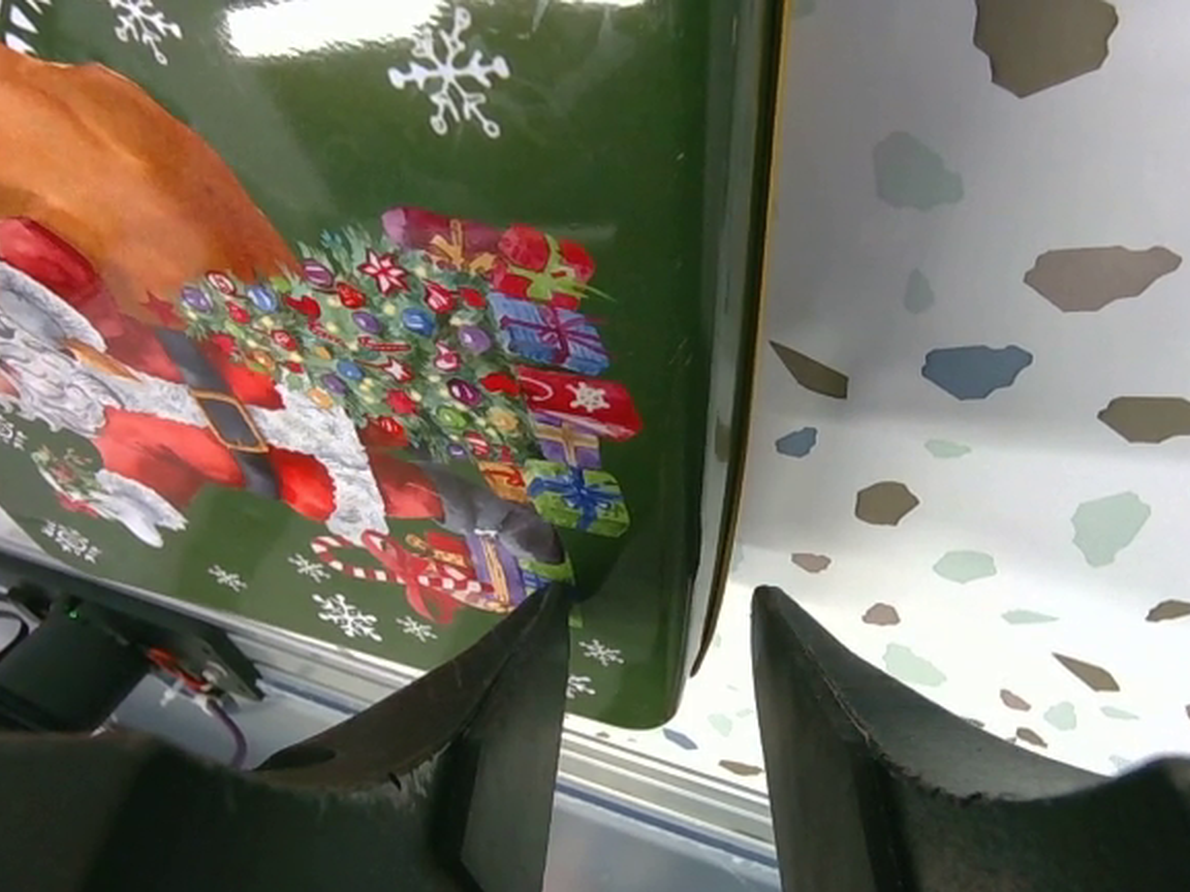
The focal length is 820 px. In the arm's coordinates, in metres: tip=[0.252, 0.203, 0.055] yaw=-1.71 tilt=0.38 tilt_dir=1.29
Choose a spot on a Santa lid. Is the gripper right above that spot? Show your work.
Santa lid: at (23, 304)
Going straight down, the gripper lands at: (659, 605)
Error right in the picture: about -0.099 m
Error up in the picture: about 0.051 m
Picture right, in the arm's axes = (cos(yaw), sin(yaw)) = (cos(-1.71), sin(-1.71)) = (-0.139, -0.990)
Picture up, in the arm's axes = (-sin(yaw), cos(yaw)) = (0.990, -0.139)
Move = error right * picture right + error up * picture up = -0.099 * (-0.139, -0.990) + 0.051 * (0.990, -0.139) = (0.064, 0.091) m
Goal = tip + move = (0.252, 0.203) + (0.064, 0.091) = (0.316, 0.294) m
Length of the move = sqrt(0.064^2 + 0.091^2) = 0.111 m
Lined up (within 0.02 m)? 0.111 >= 0.02, so no
